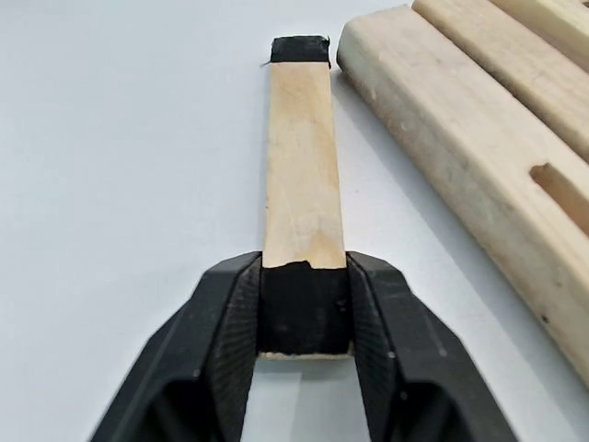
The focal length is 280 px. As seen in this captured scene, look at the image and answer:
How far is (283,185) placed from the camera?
0.102 meters

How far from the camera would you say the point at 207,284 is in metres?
0.067

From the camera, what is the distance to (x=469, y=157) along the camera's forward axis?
89 mm

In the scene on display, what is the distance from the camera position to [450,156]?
0.310 feet

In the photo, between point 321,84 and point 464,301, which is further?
point 321,84

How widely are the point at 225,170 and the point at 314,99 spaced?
0.159 feet

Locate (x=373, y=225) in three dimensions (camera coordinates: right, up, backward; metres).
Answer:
(0.027, 0.006, -0.105)

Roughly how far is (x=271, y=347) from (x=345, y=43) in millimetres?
132

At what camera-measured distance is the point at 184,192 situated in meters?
0.110

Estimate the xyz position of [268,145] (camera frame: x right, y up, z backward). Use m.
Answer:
(-0.014, 0.041, -0.118)

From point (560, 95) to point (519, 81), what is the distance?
1.5cm

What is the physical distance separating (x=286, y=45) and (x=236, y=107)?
41mm

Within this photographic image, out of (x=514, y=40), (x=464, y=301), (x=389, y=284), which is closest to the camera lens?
(x=389, y=284)

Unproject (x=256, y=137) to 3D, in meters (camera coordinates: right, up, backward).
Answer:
(-0.019, 0.045, -0.120)

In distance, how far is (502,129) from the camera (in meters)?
0.093

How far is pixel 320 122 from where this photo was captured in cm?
11.4

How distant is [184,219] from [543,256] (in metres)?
0.114

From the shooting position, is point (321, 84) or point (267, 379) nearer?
point (267, 379)

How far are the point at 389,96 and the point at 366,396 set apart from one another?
0.108 m

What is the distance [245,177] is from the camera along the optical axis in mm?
112

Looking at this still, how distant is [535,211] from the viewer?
0.078 metres

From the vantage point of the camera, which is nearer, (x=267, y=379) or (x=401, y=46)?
(x=267, y=379)

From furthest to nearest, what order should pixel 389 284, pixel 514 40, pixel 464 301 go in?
pixel 514 40
pixel 464 301
pixel 389 284
